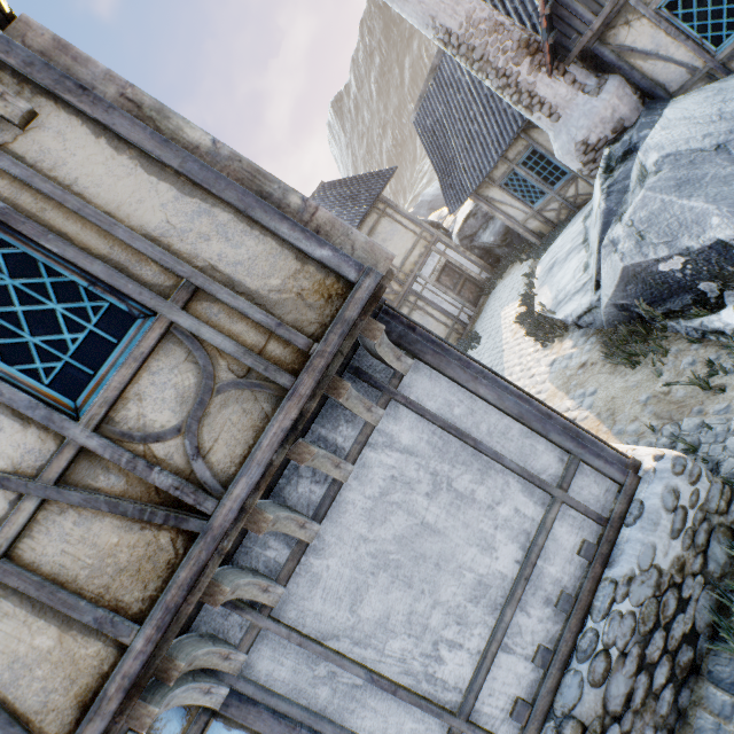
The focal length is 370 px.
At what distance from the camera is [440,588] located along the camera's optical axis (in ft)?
9.91

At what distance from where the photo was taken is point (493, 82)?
7.78m

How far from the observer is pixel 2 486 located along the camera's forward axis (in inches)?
80.8

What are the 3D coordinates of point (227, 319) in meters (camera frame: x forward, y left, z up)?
(2.40, 0.91, 0.31)

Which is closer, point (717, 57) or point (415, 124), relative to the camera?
point (717, 57)

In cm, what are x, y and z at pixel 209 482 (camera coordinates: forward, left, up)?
(227, 97, -71)

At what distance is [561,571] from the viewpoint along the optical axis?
10.6 feet

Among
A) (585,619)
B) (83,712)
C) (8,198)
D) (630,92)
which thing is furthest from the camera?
(630,92)

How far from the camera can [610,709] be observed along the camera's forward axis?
9.62 feet

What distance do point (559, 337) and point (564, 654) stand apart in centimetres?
644

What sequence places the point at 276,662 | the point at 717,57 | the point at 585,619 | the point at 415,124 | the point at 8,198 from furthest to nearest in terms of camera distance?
the point at 415,124 → the point at 717,57 → the point at 585,619 → the point at 276,662 → the point at 8,198

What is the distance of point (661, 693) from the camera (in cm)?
302

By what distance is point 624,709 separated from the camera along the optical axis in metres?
2.95

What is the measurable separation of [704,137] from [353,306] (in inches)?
237

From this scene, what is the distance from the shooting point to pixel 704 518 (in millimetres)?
3283

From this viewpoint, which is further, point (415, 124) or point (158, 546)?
point (415, 124)

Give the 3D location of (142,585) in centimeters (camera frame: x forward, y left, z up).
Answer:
(214, 131, -128)

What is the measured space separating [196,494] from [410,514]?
168cm

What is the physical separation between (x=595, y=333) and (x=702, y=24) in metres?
5.23

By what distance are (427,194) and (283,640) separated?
44.5 m

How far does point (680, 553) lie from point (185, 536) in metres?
4.00

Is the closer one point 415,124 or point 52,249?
point 52,249

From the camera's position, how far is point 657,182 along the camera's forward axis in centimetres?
501
